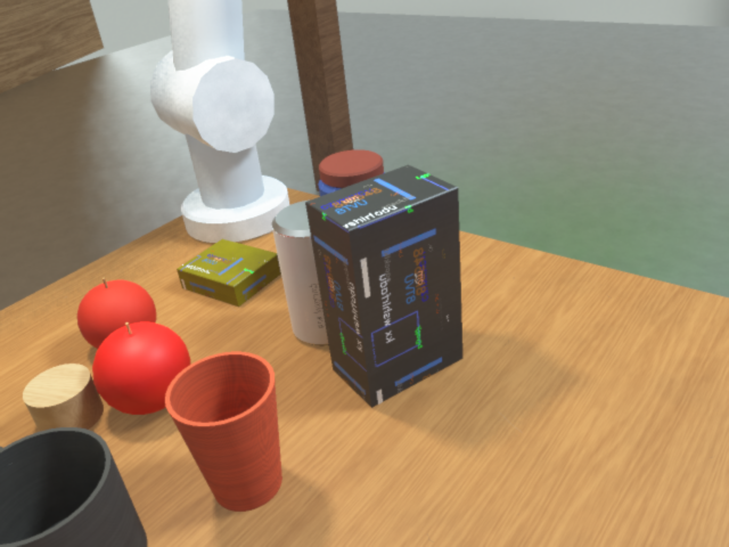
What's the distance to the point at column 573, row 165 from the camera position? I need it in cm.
254.2
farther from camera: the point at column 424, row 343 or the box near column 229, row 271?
box near column 229, row 271
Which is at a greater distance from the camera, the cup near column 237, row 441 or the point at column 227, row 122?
point at column 227, row 122
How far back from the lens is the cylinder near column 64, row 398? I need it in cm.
52.3
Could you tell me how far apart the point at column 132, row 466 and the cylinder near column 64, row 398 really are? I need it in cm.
8.1
